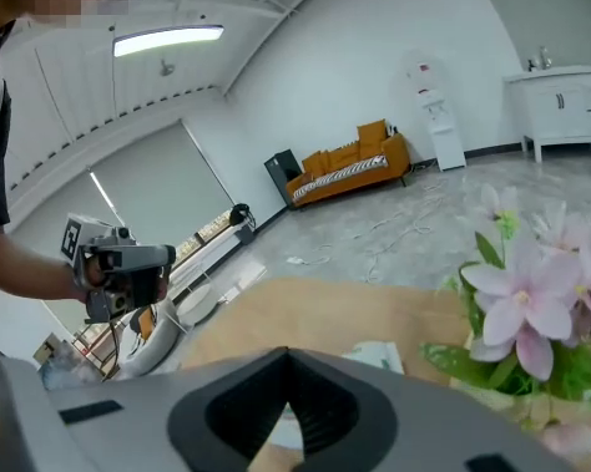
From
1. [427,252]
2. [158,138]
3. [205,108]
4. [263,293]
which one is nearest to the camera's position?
[263,293]

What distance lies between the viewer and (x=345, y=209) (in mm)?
2215

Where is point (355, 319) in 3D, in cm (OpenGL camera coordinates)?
(11.4, -15.5, -32.2)

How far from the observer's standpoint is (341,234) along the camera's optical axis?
171.8 cm

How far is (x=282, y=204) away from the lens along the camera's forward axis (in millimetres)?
3991

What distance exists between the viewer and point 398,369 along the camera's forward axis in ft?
0.612

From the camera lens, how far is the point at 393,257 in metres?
1.073

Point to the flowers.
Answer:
[538, 298]

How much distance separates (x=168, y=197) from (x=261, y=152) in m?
1.969

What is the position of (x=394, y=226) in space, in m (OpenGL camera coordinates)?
(0.765, 0.089, -1.366)

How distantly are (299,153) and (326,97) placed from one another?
104.8cm

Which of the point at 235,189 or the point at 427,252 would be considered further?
the point at 235,189

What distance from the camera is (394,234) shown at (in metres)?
1.266

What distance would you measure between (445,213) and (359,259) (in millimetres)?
726

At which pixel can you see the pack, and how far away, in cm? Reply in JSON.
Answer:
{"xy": [384, 356], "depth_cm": 20.3}

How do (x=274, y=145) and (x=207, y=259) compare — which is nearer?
(x=207, y=259)

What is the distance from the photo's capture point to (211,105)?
3.141 m

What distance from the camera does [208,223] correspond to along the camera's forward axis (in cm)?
316.2

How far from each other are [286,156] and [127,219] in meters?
2.783
